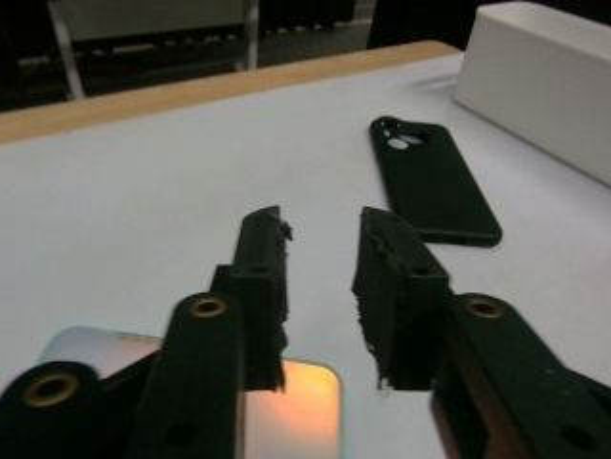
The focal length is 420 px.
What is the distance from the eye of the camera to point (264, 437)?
0.614 ft

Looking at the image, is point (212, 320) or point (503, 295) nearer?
point (212, 320)

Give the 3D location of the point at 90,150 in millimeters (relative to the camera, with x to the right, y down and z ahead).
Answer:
(-178, -66, 333)

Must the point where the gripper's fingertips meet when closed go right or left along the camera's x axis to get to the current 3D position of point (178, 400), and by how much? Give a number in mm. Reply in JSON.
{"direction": "left", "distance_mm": 20}

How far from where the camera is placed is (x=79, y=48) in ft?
5.995

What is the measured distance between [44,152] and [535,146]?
44.8 centimetres

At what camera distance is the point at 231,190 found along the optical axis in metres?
0.316

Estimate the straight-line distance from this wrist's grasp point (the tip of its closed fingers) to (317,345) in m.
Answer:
0.125

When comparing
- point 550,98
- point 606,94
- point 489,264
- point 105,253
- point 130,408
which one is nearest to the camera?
point 130,408

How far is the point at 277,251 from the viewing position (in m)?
0.091

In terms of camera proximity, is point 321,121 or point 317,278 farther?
point 321,121

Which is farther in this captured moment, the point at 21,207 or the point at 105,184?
the point at 105,184

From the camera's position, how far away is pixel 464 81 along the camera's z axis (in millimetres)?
453

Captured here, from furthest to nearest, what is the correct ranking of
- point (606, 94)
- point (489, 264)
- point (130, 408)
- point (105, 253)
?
point (606, 94), point (489, 264), point (105, 253), point (130, 408)

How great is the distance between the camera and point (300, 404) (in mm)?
199

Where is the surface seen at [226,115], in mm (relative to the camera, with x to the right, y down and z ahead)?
(-77, -110, 399)

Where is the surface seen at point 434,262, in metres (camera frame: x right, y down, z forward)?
(0.025, 0.006, 0.082)

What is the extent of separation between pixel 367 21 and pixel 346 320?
9.283 ft

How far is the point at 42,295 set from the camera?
22.5 cm

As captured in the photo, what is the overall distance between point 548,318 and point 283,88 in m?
0.336

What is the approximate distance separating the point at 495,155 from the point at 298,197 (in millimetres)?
207

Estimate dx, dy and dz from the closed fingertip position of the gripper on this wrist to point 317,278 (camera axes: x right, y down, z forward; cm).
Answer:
(0.4, 2.3, 14.8)

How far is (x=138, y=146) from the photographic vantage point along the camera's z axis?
0.344m

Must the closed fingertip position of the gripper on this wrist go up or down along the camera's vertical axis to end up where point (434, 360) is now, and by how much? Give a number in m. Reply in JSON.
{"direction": "down", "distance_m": 0.018}

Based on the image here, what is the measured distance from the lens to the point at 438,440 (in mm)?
196

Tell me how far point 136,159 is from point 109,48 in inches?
75.81

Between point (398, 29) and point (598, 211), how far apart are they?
1246mm
